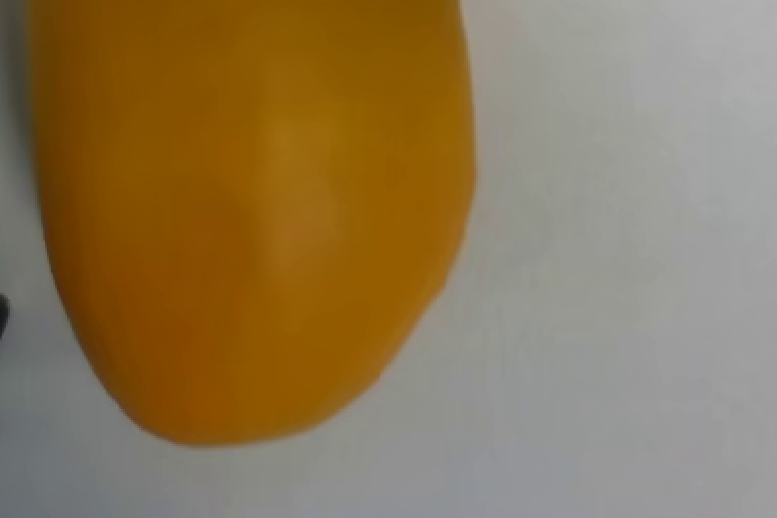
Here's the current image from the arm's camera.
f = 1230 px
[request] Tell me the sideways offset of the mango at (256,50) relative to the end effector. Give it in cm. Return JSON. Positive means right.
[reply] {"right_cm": -1.1}
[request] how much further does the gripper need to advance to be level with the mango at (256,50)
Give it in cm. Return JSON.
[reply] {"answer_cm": 4.8}
